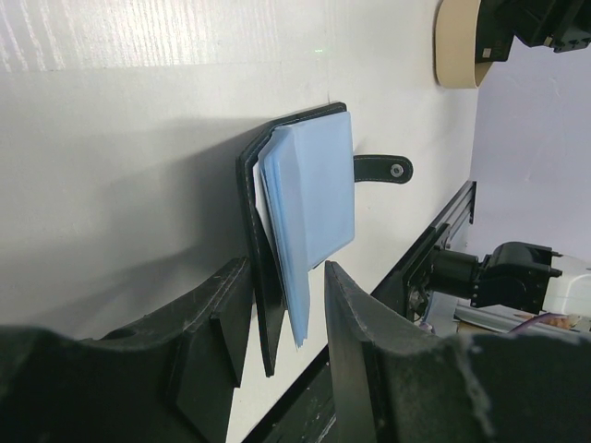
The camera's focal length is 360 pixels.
end effector lateral offset to the black wallet (inches; count left as positive): -2.3
forward fingertip travel left to the black wallet (inches): 4.6
